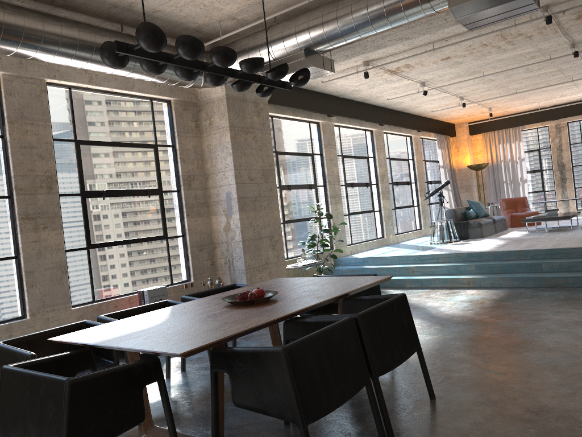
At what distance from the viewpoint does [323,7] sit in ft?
17.8

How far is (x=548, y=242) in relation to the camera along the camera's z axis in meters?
8.34

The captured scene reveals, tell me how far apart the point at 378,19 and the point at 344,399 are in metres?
3.85

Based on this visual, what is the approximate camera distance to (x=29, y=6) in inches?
203

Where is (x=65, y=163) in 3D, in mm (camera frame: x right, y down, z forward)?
(-2557, -629, 5720)

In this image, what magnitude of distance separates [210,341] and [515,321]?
390cm

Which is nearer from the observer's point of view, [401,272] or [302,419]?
[302,419]

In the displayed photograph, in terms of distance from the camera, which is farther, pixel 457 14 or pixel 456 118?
pixel 456 118

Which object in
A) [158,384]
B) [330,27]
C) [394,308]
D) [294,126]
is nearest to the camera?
[158,384]

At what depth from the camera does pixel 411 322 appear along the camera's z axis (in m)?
3.53

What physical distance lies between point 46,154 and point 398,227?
884cm

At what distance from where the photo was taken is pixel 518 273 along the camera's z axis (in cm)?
743

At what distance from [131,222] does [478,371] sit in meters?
4.38

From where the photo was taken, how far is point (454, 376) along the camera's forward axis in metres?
3.90

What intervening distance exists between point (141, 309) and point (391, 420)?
2.32 m

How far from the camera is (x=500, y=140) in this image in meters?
15.3

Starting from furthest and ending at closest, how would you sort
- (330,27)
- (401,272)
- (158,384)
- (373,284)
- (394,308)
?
(401,272), (330,27), (373,284), (394,308), (158,384)

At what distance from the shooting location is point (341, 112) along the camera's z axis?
1019 centimetres

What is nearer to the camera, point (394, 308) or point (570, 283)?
point (394, 308)

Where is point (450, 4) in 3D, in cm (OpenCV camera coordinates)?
(147, -198, 466)

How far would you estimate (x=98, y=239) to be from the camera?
5966 millimetres

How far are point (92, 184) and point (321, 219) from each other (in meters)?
4.85

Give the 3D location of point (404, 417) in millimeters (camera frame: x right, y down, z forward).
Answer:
(733, 1281, 3242)
